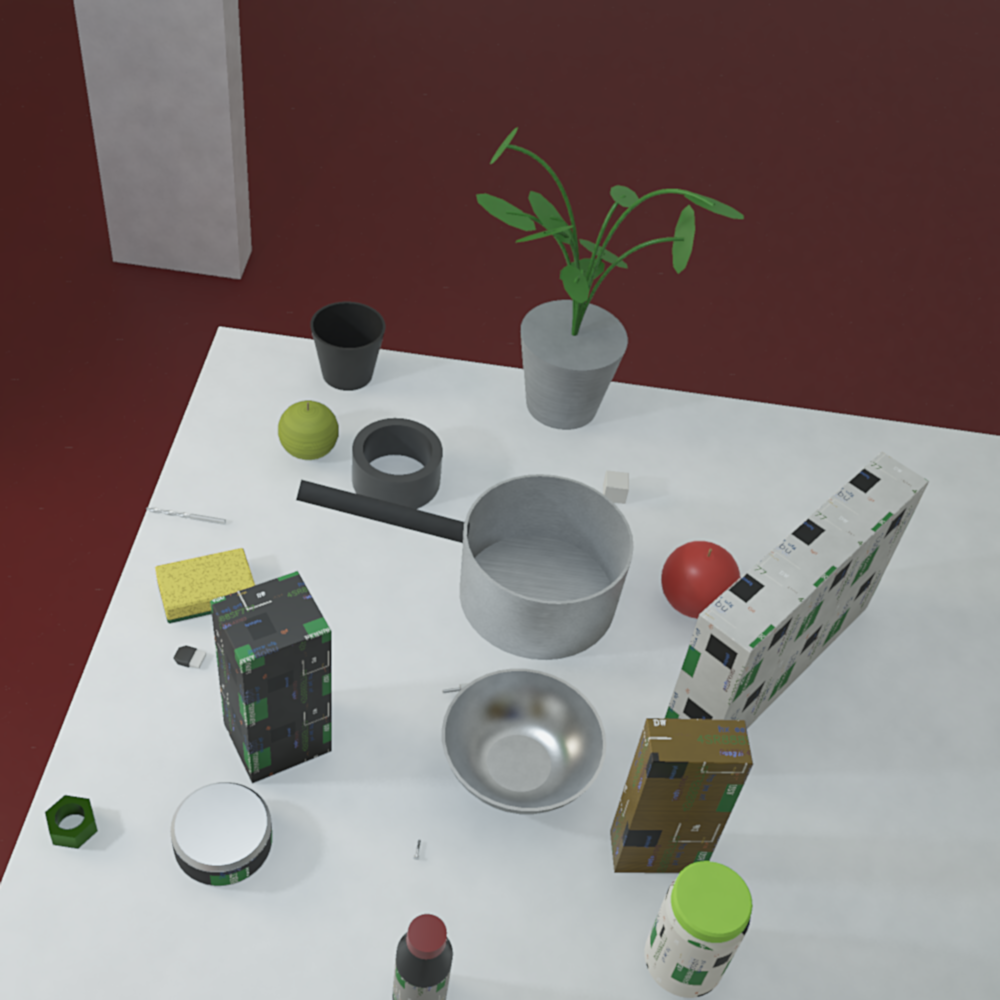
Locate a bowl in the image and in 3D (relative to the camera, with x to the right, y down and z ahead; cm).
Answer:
(523, 740), at (2.2, 22.8, 122.8)

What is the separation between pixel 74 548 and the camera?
2.241 meters

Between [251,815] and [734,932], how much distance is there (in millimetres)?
416

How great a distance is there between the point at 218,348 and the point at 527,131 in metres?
1.924

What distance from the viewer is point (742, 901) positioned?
1.012 m

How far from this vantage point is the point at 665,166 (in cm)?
323.9

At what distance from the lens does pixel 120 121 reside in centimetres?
252.1

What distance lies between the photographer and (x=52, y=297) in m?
2.681

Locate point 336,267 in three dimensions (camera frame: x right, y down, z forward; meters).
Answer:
(-0.359, -0.510, 2.839)

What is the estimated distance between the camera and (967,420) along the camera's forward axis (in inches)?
106.11

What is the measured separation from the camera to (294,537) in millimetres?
1376

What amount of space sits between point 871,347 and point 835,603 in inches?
67.77

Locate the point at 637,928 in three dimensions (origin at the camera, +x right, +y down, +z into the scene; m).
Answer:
(0.118, 0.369, 1.116)

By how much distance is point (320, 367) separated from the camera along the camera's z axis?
1.532 meters

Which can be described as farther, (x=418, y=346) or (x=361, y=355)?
(x=418, y=346)

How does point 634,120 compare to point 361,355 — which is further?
point 634,120

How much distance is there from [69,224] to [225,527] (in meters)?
1.736

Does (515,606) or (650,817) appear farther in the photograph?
(515,606)

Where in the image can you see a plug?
(189, 657)
